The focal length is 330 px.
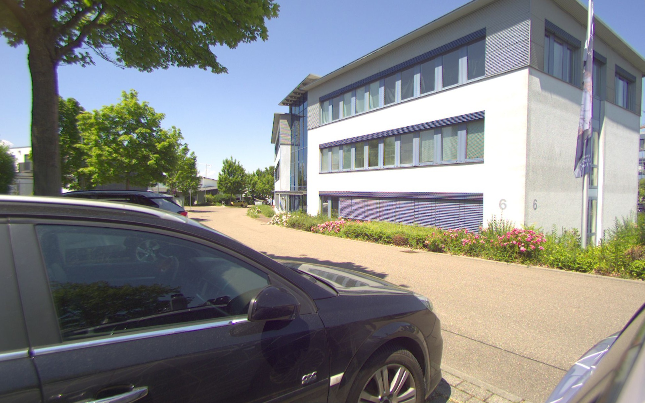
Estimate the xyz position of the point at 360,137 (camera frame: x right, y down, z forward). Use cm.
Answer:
(250, -346, 1987)

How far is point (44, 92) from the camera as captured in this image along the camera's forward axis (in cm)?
421

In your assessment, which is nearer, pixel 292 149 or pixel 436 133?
pixel 436 133

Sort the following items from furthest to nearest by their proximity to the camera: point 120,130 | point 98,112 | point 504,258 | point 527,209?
1. point 120,130
2. point 98,112
3. point 527,209
4. point 504,258

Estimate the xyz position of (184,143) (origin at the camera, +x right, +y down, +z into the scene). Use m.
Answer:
(-16.06, -6.27, 40.03)

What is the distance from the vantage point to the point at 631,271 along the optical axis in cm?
733

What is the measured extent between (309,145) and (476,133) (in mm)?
13053

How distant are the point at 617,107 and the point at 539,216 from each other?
30.8ft

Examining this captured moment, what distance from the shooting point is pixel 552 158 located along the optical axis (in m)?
13.1

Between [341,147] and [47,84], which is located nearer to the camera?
[47,84]

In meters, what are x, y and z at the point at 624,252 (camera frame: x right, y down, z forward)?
(6.93, 1.20, 7.54)

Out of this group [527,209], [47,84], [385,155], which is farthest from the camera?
[385,155]

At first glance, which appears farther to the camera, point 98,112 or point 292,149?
point 292,149

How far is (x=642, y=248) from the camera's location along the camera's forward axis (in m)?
7.57

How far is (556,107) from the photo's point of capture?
516 inches

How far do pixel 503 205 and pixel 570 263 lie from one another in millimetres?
5172

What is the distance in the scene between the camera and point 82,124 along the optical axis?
73.6ft

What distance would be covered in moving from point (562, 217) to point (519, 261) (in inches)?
271

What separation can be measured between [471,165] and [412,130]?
3.84 metres

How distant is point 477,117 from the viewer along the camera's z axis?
44.9 ft

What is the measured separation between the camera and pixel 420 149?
642 inches

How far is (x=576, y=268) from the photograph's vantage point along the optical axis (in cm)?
780

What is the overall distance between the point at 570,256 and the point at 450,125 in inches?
331
